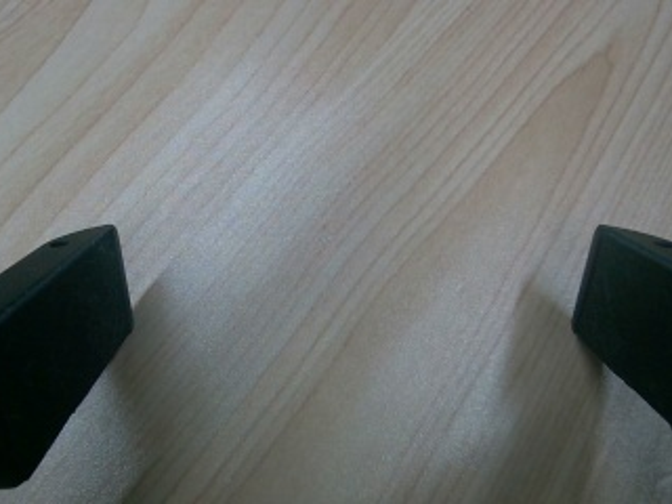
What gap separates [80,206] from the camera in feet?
0.339

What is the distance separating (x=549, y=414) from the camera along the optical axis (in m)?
0.090

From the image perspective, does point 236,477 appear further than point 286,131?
No

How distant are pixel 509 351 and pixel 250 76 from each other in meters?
0.092

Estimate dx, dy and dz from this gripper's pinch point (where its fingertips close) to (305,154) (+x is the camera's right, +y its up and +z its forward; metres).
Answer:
(-0.009, 0.019, 0.003)

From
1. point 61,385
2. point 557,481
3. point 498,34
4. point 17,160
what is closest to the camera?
point 61,385

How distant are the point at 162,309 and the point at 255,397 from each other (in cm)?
2.7

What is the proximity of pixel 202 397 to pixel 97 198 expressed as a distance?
53mm

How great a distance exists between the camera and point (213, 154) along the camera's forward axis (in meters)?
0.110

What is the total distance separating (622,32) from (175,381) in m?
0.150

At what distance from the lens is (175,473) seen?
8.3cm

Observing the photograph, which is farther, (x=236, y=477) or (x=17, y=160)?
(x=17, y=160)

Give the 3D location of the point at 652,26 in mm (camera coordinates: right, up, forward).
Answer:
(91, 65, 133)

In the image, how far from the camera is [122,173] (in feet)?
0.351

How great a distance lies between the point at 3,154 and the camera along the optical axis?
4.25 inches

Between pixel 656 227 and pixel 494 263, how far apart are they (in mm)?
40

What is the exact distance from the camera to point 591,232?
0.106 m

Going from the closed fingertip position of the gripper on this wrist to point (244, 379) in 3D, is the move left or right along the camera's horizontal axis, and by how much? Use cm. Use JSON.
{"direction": "left", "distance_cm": 1.9}

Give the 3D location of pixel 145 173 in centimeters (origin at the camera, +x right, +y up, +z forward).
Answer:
(-4.6, 1.9, 10.7)

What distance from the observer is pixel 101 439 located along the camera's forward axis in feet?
0.279

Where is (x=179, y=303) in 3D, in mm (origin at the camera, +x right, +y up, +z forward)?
(-33, -11, 96)

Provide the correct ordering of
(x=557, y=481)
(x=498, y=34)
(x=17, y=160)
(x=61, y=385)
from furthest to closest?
(x=498, y=34) → (x=17, y=160) → (x=557, y=481) → (x=61, y=385)

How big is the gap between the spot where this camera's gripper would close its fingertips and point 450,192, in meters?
0.027

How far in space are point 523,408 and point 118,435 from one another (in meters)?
0.079

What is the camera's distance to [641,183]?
112 millimetres

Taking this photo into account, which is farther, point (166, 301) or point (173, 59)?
point (173, 59)

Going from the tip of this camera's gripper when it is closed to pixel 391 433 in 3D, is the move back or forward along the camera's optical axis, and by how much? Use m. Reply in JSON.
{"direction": "back", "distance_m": 0.020}
